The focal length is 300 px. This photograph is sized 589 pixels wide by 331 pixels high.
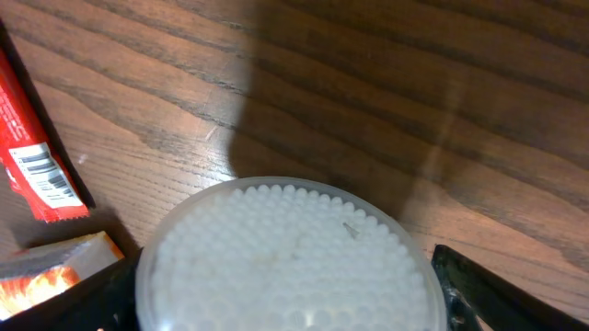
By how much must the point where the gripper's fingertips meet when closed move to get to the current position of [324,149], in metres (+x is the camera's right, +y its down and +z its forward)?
(0.012, -0.040, 0.018)

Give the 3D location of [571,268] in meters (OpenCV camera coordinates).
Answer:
(0.108, 0.040, 0.115)

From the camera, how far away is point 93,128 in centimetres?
12.7

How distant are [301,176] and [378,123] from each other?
0.036m

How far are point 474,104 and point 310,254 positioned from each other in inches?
2.81

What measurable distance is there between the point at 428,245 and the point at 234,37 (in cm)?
10.9

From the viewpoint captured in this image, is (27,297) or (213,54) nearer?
(213,54)

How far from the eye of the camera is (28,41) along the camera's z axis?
0.115 metres

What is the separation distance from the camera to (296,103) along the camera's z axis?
0.350 feet

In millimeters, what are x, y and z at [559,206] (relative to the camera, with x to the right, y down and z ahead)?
(95, 15, 106)

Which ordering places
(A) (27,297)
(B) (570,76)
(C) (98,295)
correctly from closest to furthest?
(C) (98,295), (B) (570,76), (A) (27,297)

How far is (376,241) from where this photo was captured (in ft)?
0.287

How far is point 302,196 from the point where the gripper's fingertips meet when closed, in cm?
2.5

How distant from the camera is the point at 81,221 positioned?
151 millimetres

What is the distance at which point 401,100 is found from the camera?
0.100 m

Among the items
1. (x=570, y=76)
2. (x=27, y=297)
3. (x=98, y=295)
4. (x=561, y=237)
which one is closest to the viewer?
(x=98, y=295)

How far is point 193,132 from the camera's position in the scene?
4.69 inches

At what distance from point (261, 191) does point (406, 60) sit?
2.48 inches

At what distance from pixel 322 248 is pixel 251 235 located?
2.0 centimetres

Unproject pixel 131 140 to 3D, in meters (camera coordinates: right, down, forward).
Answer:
(-0.068, -0.010, 0.126)

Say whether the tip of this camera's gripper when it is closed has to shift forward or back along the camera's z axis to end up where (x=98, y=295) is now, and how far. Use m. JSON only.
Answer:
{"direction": "back", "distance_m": 0.029}

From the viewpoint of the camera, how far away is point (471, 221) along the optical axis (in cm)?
11.4

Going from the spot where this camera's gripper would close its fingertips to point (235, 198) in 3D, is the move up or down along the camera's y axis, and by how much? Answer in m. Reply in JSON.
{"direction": "up", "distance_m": 0.024}

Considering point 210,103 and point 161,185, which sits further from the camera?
point 161,185

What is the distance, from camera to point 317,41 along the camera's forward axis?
0.318 ft

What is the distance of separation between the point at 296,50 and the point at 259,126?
3.1 centimetres

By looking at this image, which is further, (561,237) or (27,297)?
(27,297)
